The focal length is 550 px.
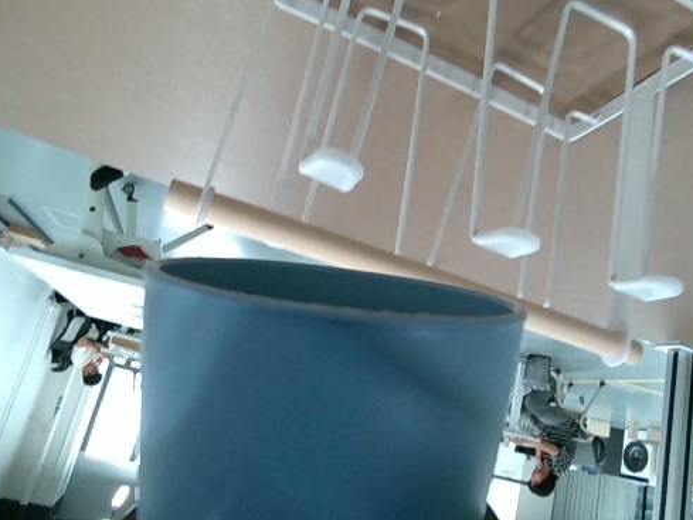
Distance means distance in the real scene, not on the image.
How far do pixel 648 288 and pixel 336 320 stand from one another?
0.200 metres

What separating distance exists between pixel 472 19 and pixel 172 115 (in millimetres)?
308

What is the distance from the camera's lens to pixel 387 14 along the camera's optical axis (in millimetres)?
333

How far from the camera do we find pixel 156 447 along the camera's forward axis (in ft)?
0.308

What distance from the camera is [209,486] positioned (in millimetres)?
87

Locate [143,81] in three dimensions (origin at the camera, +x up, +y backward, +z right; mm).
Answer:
(151, -471, -172)

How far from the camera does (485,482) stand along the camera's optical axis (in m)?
0.101

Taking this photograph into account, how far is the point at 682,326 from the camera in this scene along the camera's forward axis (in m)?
0.792

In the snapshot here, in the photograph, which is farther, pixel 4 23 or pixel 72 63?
pixel 72 63

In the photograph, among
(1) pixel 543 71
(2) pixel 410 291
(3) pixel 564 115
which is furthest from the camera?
(3) pixel 564 115

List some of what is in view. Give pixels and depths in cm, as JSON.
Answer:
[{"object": "rack", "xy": [525, 112], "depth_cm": 38.3}, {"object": "cup", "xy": [322, 427], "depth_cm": 8.2}]

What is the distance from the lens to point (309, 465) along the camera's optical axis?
0.083 m

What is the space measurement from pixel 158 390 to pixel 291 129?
1.244ft

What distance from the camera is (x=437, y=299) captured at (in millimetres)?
145

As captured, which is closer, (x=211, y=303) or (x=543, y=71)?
(x=211, y=303)

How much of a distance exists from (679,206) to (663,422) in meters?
0.628

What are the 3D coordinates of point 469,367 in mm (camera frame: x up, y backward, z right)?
(-17, -87, 20)

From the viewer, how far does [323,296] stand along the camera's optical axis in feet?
0.513
